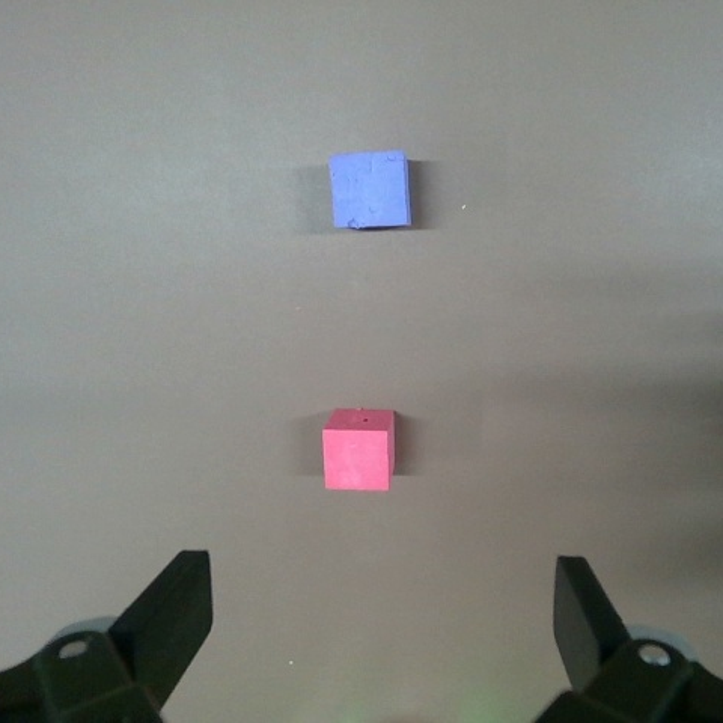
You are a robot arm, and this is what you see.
On which side of the red-pink cube near 359,451 does the gripper appear in the picture, right or left?
Answer:
Right
If we want the gripper closer to the purple-blue cube near 372,190, do we nudge it right or left?
Answer:
Left
